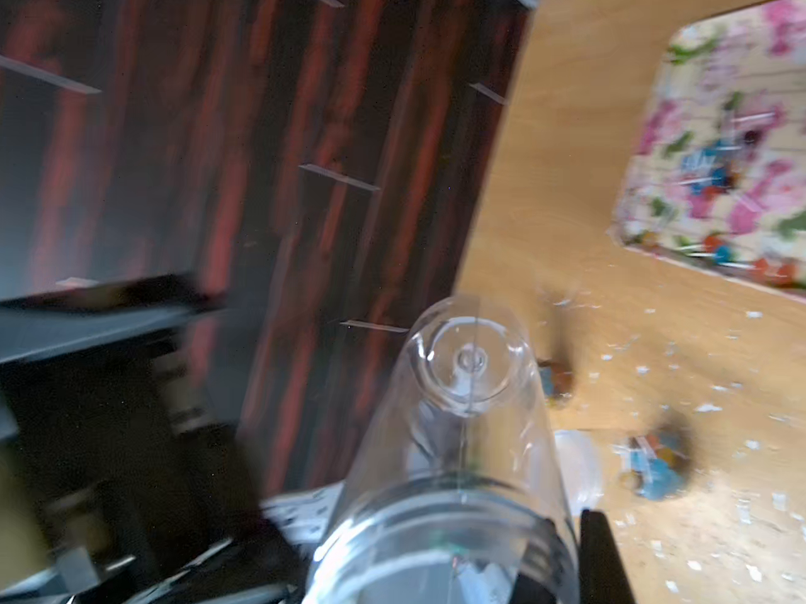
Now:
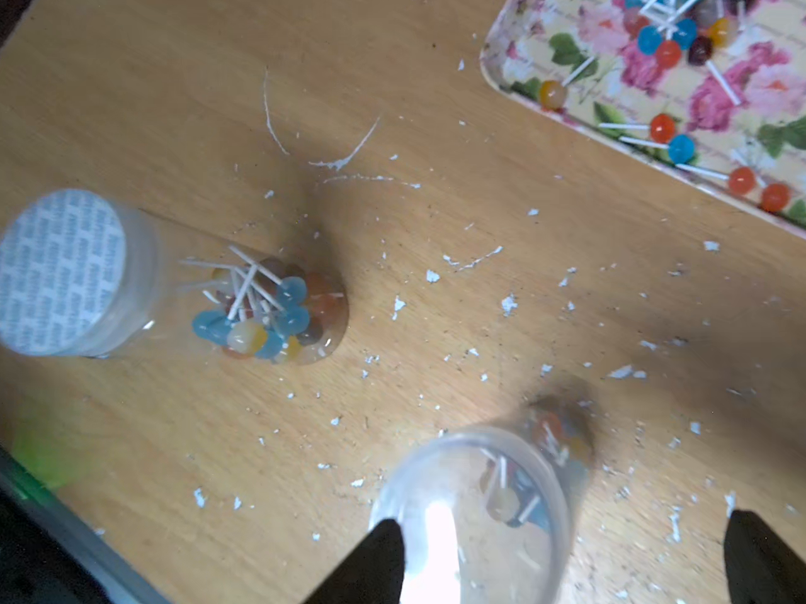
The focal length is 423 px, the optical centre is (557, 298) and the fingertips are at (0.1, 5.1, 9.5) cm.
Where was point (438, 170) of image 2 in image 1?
[605, 295]
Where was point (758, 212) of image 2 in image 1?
[767, 289]
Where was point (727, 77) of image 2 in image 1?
[751, 194]
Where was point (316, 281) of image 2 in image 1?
[559, 367]
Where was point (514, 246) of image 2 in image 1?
[641, 333]
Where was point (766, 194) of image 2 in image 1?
[777, 273]
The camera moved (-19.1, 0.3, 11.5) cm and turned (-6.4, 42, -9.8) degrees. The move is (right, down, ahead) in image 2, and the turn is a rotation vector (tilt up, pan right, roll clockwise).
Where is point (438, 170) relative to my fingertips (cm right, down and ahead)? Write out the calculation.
In image 1: (605, 295)
Lens distortion: small
With the camera's turn undone = (605, 295) rotated by (6.4, -42, 9.8) degrees = (260, 218)
Shift in x = 260 - 438 = -178 px
Pixels from centre = 260 - 557 = -297 px
Depth = (focal length * move right - pixels from centre * move ahead) / shift = (423 * (-19.1) - (-297) * 11.5) / (-178) = (-8079.3 - (-3415.5)) / (-178) = -4663.8 / (-178) = 26.2 cm
Right of the camera ~ -7.4 cm
Down from the camera ~ -7.4 cm
From the fingertips = (right, down, depth) - fingertips = (-7.4, -7.4, 26.2) - (0.1, 5.1, 9.5) = (-7.5, -12.5, 16.7) cm
Between the fingers? no
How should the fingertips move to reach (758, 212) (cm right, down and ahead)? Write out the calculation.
In image 1: (767, 289)
Lens distortion: small
With the camera's turn undone = (767, 289) rotated by (6.4, -42, 9.8) degrees = (443, 249)
Shift in x = 443 - 758 = -315 px
Pixels from centre = 443 - 557 = -114 px
Depth = (focal length * move right - pixels from centre * move ahead) / shift = (423 * (-19.1) - (-114) * 11.5) / (-315) = (-8079.3 - (-1311)) / (-315) = -6768.3 / (-315) = 21.5 cm
Right of the camera ~ 10.2 cm
Down from the camera ~ -4.1 cm
From the fingertips = (right, down, depth) - fingertips = (10.2, -4.1, 21.5) - (0.1, 5.1, 9.5) = (10.1, -9.2, 12.0) cm
Between the fingers? no
